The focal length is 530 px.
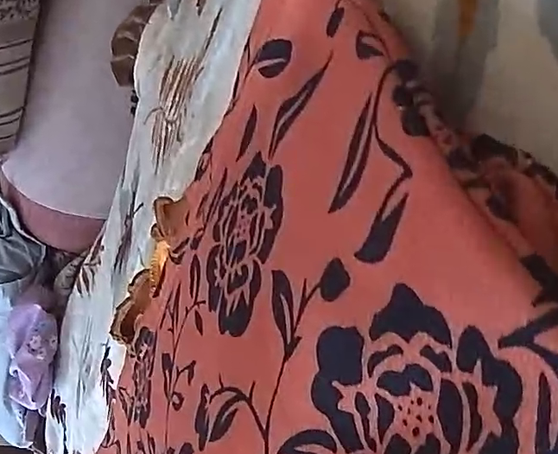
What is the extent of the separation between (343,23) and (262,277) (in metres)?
0.090

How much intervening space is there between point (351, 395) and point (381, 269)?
3.2 centimetres

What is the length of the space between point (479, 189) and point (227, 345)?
130 millimetres

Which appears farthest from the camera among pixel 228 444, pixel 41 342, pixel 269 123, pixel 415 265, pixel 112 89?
pixel 41 342

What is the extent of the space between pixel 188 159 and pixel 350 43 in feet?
0.872

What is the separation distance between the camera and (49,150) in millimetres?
713

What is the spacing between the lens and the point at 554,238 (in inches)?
3.76

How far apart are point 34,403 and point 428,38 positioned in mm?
871

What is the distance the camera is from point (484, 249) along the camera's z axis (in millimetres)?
90

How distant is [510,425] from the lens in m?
0.078

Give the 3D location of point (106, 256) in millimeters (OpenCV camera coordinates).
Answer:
(-231, 33, 688)

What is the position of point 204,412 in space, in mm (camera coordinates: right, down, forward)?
(-32, 75, 209)

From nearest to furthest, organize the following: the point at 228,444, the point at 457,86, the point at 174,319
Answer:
the point at 457,86 → the point at 228,444 → the point at 174,319

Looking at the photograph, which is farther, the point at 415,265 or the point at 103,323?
the point at 103,323

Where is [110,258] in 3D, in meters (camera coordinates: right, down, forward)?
(-0.217, 0.035, 0.658)

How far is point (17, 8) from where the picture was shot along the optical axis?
22.32 inches

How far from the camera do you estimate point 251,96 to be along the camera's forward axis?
0.235 m

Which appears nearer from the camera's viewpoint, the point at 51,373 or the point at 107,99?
the point at 107,99

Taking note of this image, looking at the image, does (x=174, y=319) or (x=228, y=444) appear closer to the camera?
(x=228, y=444)

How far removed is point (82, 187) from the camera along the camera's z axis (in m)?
0.742

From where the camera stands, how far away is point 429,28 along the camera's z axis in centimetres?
16.3

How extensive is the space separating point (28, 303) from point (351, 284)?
798 mm

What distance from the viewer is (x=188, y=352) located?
10.03 inches
